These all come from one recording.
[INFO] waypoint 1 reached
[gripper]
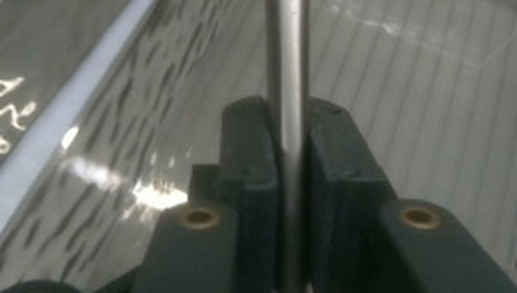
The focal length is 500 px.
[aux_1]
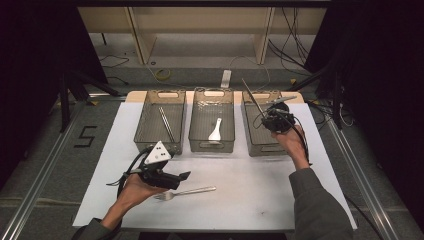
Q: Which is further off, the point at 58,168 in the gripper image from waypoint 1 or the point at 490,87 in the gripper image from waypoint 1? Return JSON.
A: {"result": "point at 490,87 in the gripper image from waypoint 1"}
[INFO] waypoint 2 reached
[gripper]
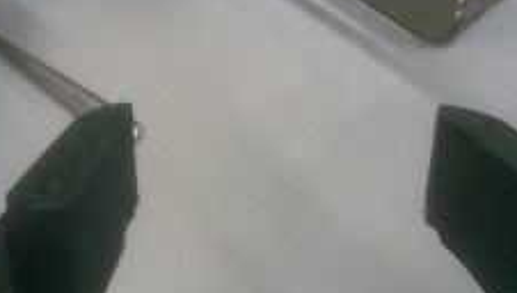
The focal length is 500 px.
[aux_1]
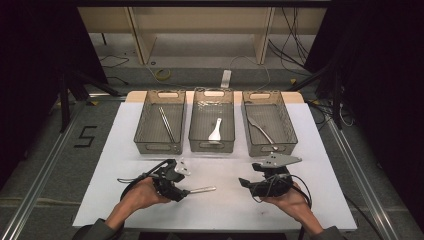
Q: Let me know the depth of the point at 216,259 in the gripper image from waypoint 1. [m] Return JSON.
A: {"result_m": 0.062}
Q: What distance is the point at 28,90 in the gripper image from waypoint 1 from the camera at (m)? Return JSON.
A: {"result_m": 0.187}
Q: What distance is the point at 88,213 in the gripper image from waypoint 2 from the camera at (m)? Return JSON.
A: {"result_m": 0.073}
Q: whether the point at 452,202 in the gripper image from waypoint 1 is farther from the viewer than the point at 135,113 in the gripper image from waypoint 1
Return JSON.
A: {"result": true}
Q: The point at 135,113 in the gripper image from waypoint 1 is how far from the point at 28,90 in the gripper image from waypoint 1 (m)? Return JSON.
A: {"result_m": 0.055}
